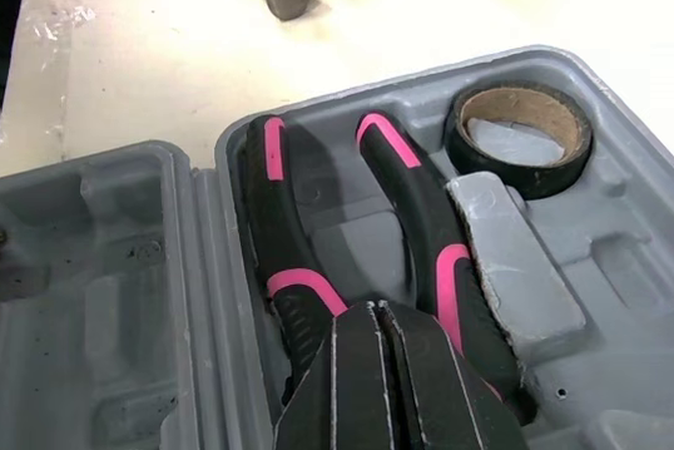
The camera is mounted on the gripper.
The camera depth at the black tape roll is 5 in.
